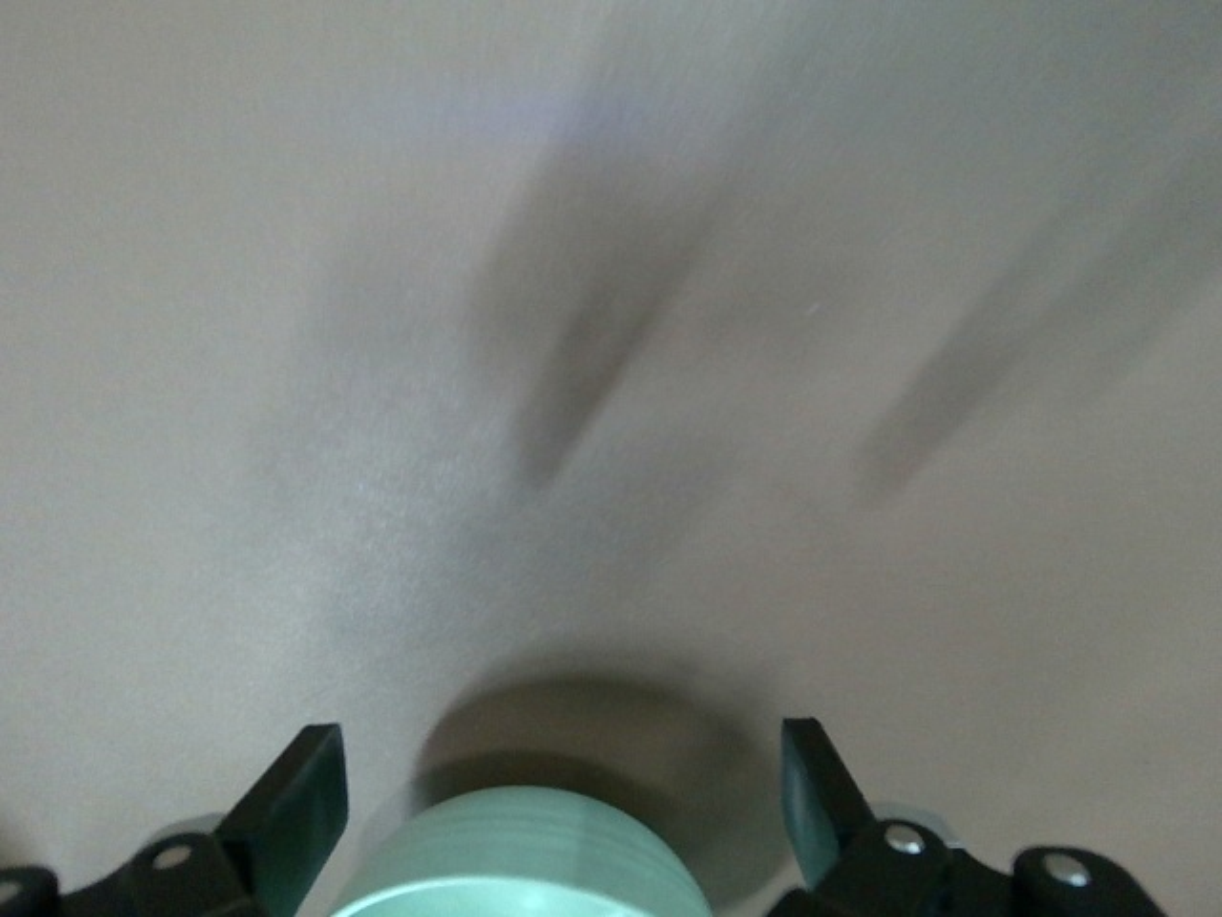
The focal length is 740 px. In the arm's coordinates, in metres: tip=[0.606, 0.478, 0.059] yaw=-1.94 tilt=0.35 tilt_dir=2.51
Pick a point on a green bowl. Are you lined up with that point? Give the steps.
Green bowl: at (506, 851)
Spot straight below the gripper: (595, 577)
Gap right in the picture ≈ -0.022 m
Gap up in the picture ≈ -0.067 m
Picture right, in the arm's axes = (cos(yaw), sin(yaw)) = (cos(-1.94), sin(-1.94)) = (-0.361, -0.933)
Picture up, in the arm's axes = (-sin(yaw), cos(yaw)) = (0.933, -0.361)
Move = gap right × picture right + gap up × picture up = -0.022 × (-0.361, -0.933) + (-0.067) × (0.933, -0.361) = (-0.055, 0.045) m
New position = tip + move = (0.606, 0.478) + (-0.055, 0.045) = (0.551, 0.523) m
Length of the move = √((-0.055)² + 0.045²) = 0.071 m
Lined up (within 0.02 m)? 0.071 ≥ 0.02, so no
